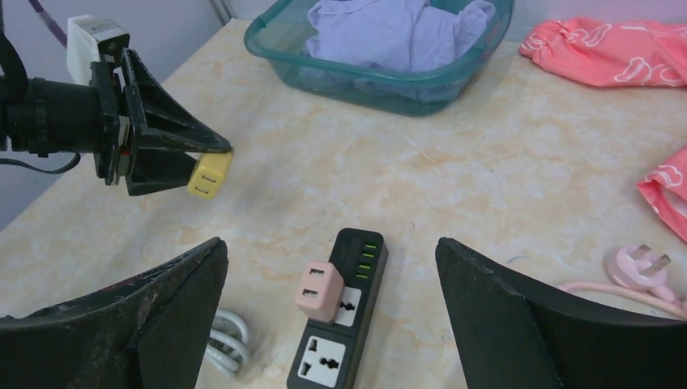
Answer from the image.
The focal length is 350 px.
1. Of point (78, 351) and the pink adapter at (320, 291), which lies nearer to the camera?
Point (78, 351) is closer to the camera.
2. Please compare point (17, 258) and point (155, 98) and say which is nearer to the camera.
Point (155, 98), it seems.
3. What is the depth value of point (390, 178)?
The depth is 42.1 cm.
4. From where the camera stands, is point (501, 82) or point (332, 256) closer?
Point (332, 256) is closer.
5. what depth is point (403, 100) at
It's 45.3 cm away.
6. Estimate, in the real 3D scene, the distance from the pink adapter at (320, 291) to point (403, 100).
~28.3 cm
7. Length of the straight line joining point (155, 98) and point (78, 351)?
They're about 30.1 cm apart.
